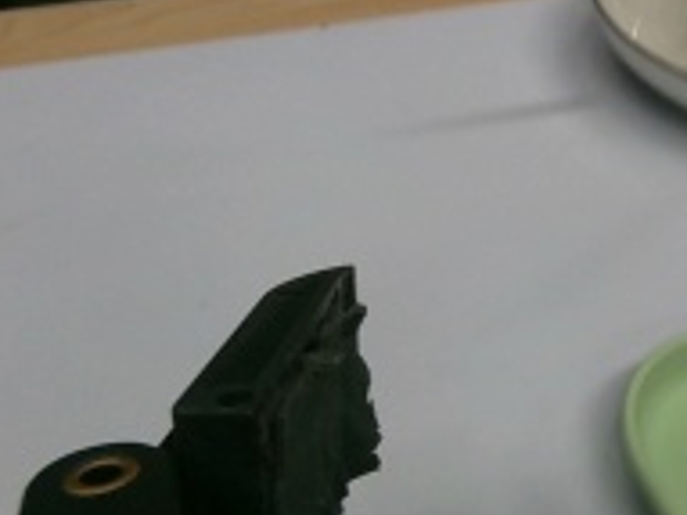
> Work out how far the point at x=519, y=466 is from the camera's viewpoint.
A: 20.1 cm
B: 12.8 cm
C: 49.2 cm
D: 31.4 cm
A
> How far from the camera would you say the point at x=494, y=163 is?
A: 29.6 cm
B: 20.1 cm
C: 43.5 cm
A
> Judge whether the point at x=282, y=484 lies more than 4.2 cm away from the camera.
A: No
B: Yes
B
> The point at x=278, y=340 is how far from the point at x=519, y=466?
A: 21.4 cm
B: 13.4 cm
B
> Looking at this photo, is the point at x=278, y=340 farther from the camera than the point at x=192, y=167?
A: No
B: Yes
A
